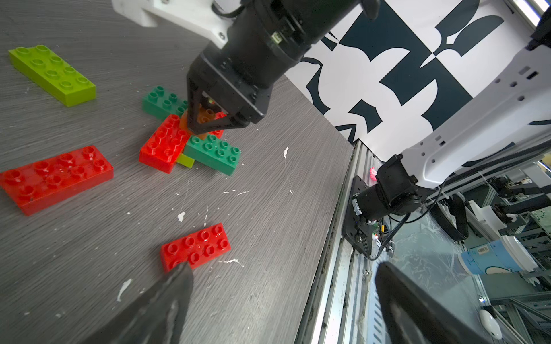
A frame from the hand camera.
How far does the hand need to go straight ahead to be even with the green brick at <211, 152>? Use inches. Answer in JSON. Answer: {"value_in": 6.4}
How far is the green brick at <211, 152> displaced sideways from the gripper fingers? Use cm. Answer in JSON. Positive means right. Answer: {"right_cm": -8.8}
